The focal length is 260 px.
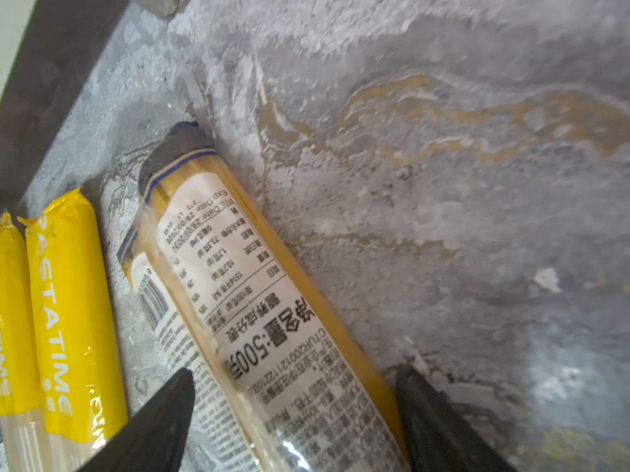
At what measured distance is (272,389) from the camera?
3.59 inches

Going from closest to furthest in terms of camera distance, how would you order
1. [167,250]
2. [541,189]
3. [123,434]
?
1. [123,434]
2. [541,189]
3. [167,250]

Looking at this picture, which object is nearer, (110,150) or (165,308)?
(165,308)

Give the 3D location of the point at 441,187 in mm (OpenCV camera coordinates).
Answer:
(43, -16, 93)

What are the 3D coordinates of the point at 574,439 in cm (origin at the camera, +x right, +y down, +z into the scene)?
(7.6, 5.6, 8.5)

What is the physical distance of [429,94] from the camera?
3.63 inches

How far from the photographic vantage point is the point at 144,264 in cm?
11.8

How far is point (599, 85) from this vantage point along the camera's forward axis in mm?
76

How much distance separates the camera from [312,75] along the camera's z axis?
10.8cm

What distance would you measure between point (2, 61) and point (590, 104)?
220mm

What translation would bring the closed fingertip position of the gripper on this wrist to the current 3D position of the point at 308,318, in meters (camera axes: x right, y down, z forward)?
(0.004, -0.022, 0.001)

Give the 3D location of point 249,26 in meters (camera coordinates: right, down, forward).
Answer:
(-0.031, -0.090, 0.119)

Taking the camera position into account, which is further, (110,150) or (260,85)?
(110,150)

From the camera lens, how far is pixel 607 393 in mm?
81

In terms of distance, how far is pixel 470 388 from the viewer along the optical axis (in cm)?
9.4

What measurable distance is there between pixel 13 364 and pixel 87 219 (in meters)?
0.152

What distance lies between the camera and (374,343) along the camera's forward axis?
0.350 feet

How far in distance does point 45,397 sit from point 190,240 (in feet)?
0.631

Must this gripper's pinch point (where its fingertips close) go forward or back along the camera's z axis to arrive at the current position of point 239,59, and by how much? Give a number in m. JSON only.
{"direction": "forward", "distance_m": 0.027}

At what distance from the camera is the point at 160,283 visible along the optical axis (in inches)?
4.37

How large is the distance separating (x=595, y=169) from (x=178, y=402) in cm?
13.2

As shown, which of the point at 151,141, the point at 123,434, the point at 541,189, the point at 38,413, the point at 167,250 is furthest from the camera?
the point at 38,413

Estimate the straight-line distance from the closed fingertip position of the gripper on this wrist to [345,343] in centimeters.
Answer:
2.1

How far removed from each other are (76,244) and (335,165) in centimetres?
18.0

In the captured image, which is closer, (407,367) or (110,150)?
(407,367)

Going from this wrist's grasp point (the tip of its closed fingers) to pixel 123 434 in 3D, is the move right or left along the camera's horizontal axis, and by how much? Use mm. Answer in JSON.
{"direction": "left", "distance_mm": 40}

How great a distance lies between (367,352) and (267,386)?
4.1 centimetres
